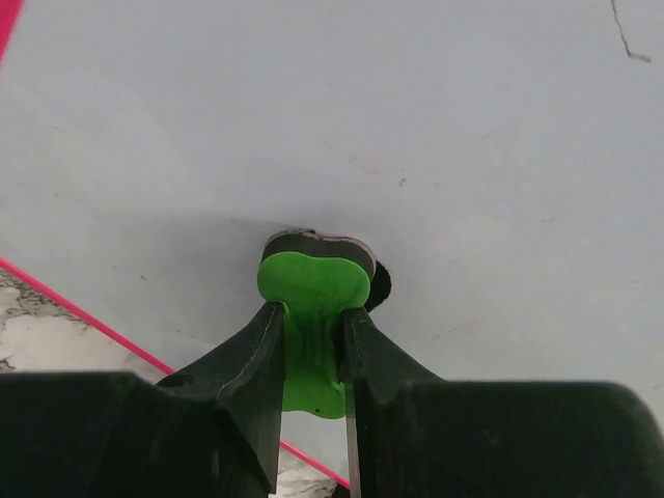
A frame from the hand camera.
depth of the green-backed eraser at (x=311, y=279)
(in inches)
5.1
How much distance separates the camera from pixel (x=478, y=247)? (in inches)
5.4
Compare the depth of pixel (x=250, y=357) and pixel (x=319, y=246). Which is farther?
pixel (x=319, y=246)
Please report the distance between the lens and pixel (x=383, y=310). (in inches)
6.1
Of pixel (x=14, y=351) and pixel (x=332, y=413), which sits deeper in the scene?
pixel (x=14, y=351)
